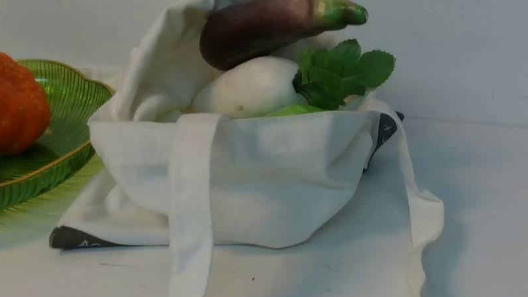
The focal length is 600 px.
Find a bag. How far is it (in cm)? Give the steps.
Position in the image: (241, 190)
Endpoints: (115, 94), (419, 292)
Apparent span = √((419 − 115)² + (292 − 94)²) = 363 px
Physical span ≈ 24.2 cm
Distance from the camera = focal length × physical span / apparent span = 600 × 24.2 / 363 = 40.0 cm
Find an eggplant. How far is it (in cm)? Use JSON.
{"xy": [258, 26], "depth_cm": 41.9}
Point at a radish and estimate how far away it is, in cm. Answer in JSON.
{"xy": [252, 89], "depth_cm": 44.9}
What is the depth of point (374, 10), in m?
0.51
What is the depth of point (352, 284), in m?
0.38
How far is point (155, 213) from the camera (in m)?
0.41
